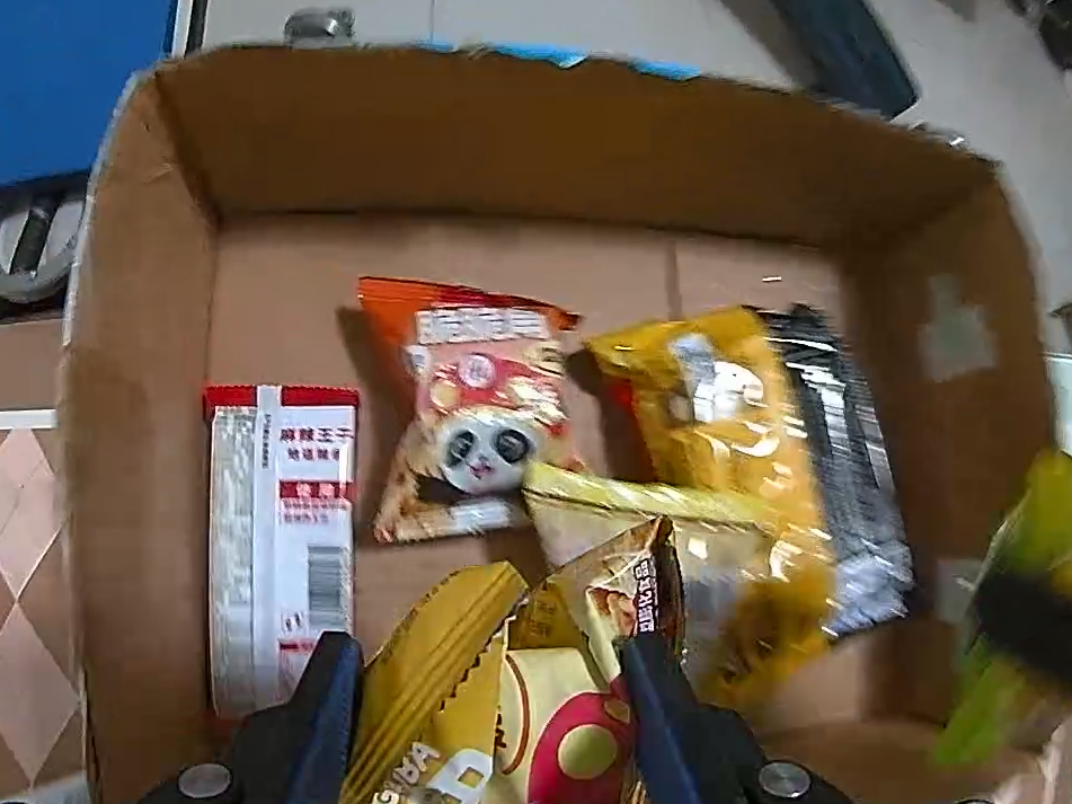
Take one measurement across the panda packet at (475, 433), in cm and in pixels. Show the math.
True size ≈ 8.8 cm
Opposite edges: (466, 287), (481, 531)
Size in the image = √((481 − 466)² + (531 − 287)²) = 244 px
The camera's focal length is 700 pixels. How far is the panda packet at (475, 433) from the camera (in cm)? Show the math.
Depth = focal length × true size ÷ size in the image = 700 × 8.8 ÷ 244 = 25.2 cm
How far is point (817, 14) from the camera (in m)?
1.110
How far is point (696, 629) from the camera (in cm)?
24.6
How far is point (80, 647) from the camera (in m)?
0.149
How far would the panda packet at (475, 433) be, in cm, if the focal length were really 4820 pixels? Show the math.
Depth = focal length × true size ÷ size in the image = 4820 × 8.8 ÷ 244 = 173.8 cm
